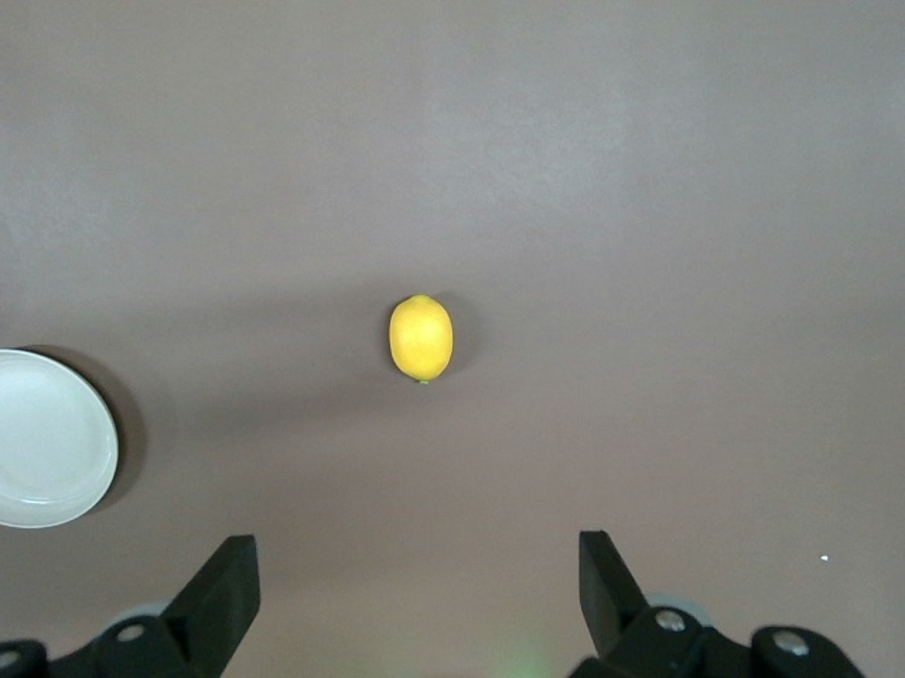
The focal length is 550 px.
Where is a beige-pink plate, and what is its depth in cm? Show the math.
Location: (50, 439)
Edge pixels: (59, 362), (59, 523)
Apparent size = 523 − 362 = 161 px
Actual size ≈ 18.0 cm
Distance = focal length × actual size ÷ apparent size = 550 × 18.0 ÷ 161 = 61.5 cm
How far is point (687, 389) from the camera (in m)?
0.609
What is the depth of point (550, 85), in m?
0.531
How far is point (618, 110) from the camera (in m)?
0.538
